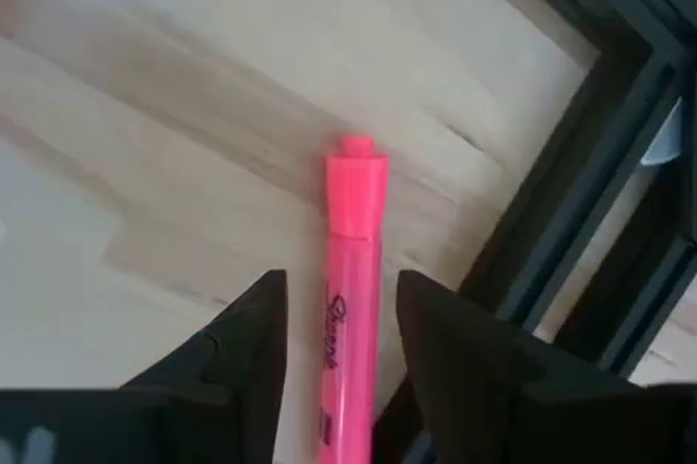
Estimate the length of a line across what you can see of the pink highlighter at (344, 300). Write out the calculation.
True span: about 1.6 cm
Endpoints: (326, 300), (377, 301)
Span in pixels = sqrt((377 - 326)^2 + (301 - 300)^2) = 51 px
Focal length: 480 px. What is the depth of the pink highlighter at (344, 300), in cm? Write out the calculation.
Depth = focal length * true span / span in pixels = 480 * 1.6 / 51 = 15.1 cm
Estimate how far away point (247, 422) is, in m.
0.06
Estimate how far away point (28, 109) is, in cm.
12.3
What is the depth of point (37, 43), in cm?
12.0
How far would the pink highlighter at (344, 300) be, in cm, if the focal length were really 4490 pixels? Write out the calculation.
Depth = focal length * true span / span in pixels = 4490 * 1.6 / 51 = 140.9 cm
